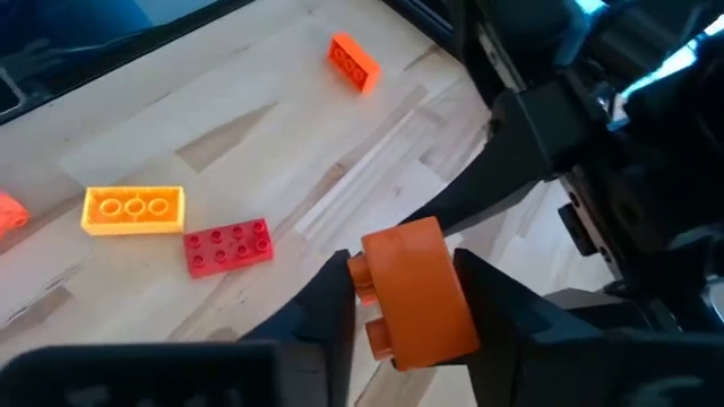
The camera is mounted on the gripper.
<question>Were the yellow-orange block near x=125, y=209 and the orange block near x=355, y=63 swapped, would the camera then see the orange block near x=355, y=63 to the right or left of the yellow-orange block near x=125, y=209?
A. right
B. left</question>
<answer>B</answer>
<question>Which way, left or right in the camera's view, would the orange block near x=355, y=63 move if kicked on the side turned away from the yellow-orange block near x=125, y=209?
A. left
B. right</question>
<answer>A</answer>
